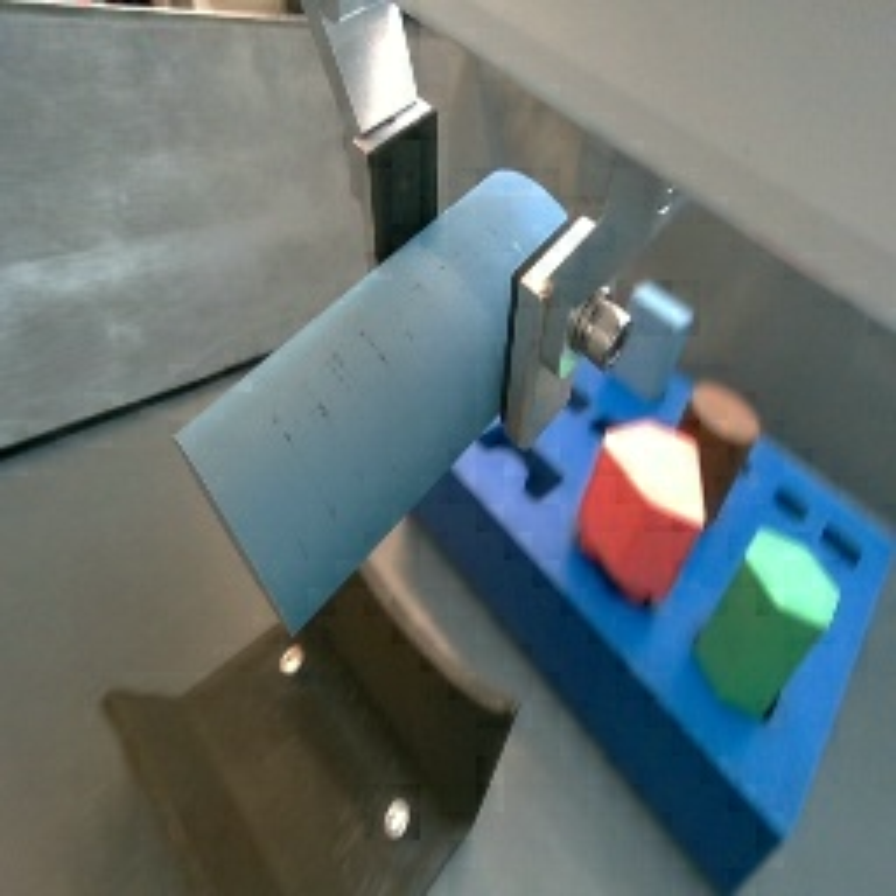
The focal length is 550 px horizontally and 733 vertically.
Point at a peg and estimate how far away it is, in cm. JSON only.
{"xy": [365, 428], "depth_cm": 11.7}
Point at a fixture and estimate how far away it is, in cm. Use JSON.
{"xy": [281, 761], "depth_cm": 24.0}
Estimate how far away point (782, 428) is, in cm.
49.6
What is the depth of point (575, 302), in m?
0.116
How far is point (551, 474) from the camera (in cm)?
33.9
